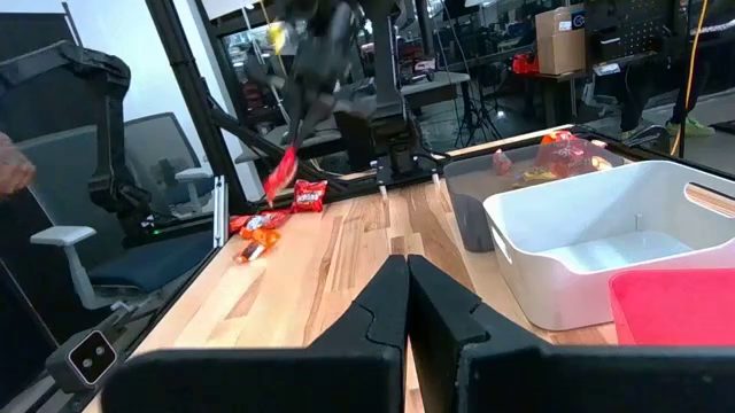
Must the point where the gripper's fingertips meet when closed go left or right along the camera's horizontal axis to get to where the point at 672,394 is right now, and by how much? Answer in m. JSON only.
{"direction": "right", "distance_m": 0.018}

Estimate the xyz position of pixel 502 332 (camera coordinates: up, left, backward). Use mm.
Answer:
(-21, -22, -63)

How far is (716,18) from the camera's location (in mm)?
2144

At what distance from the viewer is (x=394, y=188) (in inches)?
29.88

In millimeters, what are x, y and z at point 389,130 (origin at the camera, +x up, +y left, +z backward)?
(148, -29, -718)

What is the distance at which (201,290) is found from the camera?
54.5cm

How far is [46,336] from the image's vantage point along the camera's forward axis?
198.1cm

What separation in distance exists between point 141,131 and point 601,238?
3.39 metres

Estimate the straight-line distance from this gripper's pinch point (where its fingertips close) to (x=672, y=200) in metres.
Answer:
0.40

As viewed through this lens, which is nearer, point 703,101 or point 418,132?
point 418,132

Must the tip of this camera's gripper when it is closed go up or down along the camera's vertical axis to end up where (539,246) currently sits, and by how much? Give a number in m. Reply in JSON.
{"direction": "down", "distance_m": 0.026}

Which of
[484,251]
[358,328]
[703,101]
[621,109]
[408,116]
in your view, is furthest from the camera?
[703,101]

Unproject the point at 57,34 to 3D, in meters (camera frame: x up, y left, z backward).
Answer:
(0.957, 1.760, -2.058)

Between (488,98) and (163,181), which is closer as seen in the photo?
(163,181)

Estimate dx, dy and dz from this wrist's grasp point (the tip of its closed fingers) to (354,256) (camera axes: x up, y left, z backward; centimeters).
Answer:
(-5.2, 4.0, -42.5)

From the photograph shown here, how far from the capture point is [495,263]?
43.1 centimetres

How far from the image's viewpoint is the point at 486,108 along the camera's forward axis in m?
3.55

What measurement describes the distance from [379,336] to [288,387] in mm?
28

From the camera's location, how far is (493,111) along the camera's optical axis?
11.677 feet

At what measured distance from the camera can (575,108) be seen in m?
3.35

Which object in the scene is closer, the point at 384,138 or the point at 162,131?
the point at 384,138

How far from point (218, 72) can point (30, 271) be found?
2.25 metres

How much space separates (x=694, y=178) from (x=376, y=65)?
20.89 inches

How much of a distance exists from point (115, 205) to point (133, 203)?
0.109 feet

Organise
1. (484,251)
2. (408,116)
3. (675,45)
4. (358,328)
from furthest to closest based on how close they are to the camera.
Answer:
1. (675,45)
2. (408,116)
3. (484,251)
4. (358,328)

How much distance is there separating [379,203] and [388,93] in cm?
20.7

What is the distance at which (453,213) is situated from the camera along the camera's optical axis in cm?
58.3
